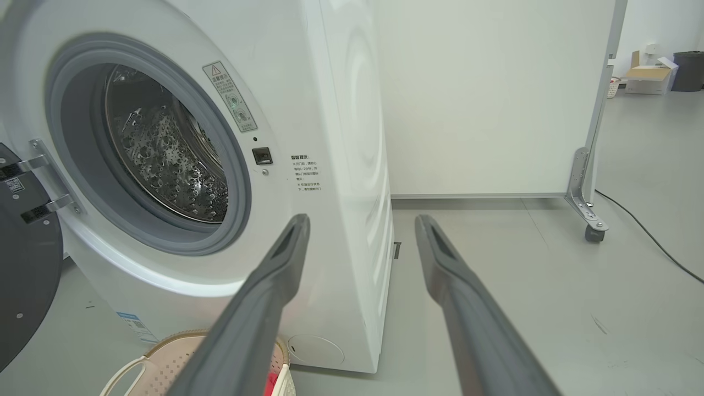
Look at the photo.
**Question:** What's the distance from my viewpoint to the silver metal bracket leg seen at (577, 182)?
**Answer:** 75.2 centimeters

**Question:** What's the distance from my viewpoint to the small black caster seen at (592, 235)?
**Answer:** 67.0 centimeters

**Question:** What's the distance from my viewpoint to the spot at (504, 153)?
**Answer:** 76.2 centimeters

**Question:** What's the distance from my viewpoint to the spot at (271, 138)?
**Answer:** 28.5 centimeters

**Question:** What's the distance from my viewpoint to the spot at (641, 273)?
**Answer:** 57.5 centimeters

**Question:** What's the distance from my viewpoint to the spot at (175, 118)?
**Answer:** 57.4 centimeters

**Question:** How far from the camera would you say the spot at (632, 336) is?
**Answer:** 46.4 centimeters

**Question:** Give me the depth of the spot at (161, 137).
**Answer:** 54.0 centimeters

